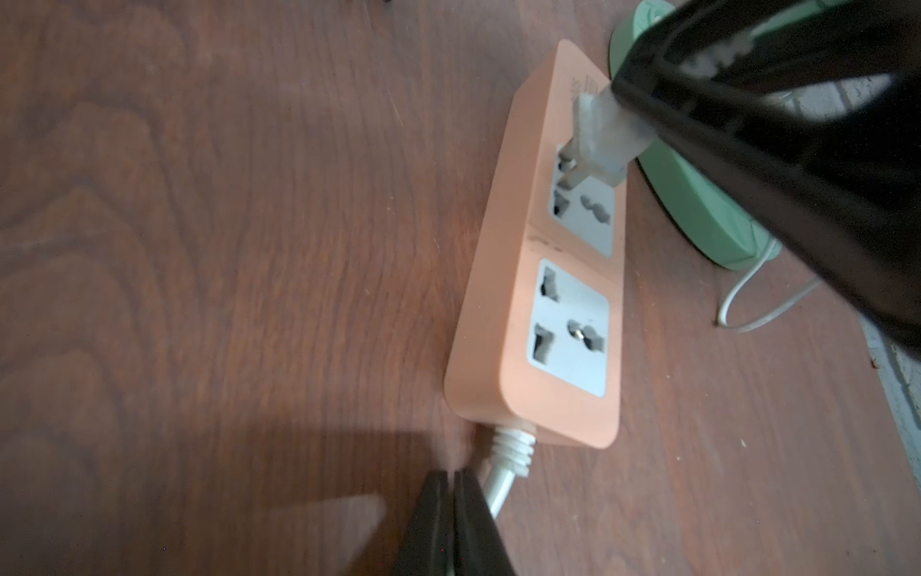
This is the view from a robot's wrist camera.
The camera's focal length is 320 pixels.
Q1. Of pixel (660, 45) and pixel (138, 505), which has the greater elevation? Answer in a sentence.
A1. The one that's higher is pixel (660, 45).

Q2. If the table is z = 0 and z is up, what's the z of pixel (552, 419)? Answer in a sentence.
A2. Relative to the table, the height of pixel (552, 419) is 31 millimetres.

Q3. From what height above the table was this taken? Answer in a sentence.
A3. The camera is 96 millimetres above the table.

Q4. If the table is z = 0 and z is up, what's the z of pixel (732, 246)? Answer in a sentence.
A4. Relative to the table, the height of pixel (732, 246) is 16 millimetres.

